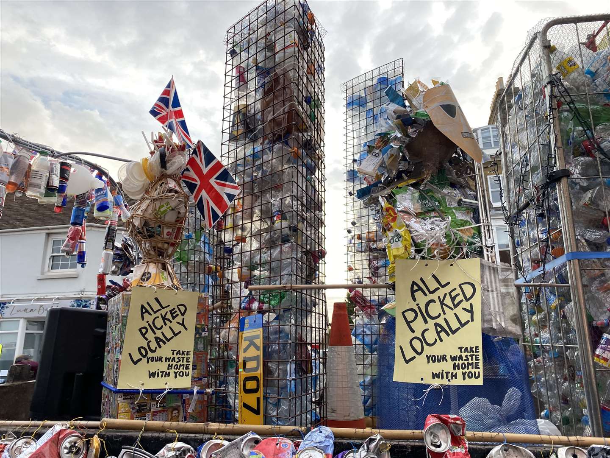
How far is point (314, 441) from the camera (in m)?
1.40
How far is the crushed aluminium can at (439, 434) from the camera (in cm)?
137.0
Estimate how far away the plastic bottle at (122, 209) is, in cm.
552.7
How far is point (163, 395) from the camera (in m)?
2.19
